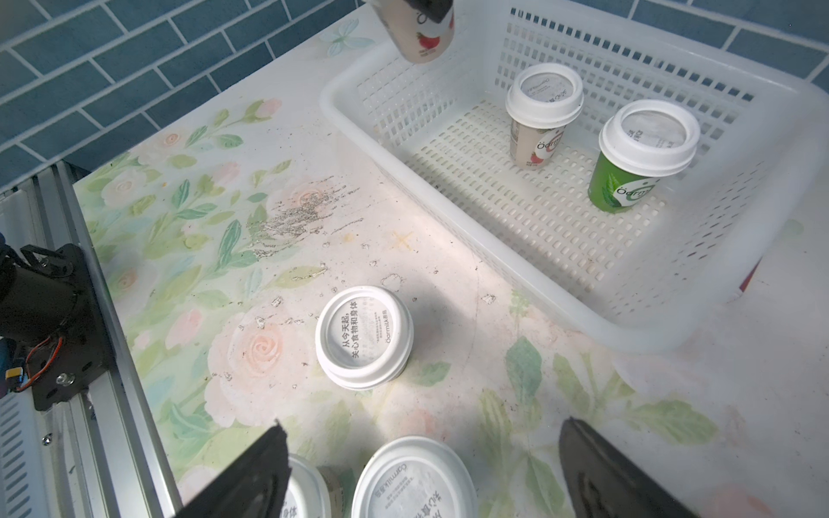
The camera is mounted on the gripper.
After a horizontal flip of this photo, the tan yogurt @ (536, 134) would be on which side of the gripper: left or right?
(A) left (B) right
(A) left
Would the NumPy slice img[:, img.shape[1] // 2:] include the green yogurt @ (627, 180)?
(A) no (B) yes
(B) yes
